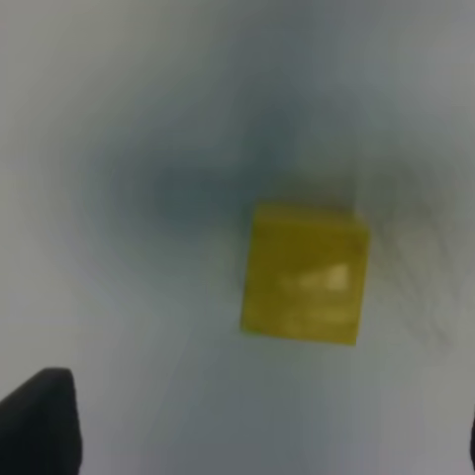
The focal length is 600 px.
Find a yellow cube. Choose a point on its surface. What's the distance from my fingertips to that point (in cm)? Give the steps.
Where the fingertips would meet: at (283, 387), depth ≈ 12.4 cm
Yellow cube: at (308, 252), depth ≈ 19.8 cm
Ahead = object depth - fingertip depth = 19.8 - 12.4 = 7.4 cm
Right of the fingertips ≈ 1.0 cm
Down from the fingertips ≈ -2.6 cm
Straight-line distance = √(ahead² + right² + down²) = √(7.4² + 1.0² + (-2.6)²) = 7.9 cm
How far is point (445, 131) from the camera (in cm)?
23.5
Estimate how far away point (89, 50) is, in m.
0.229
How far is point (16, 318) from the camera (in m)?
0.252
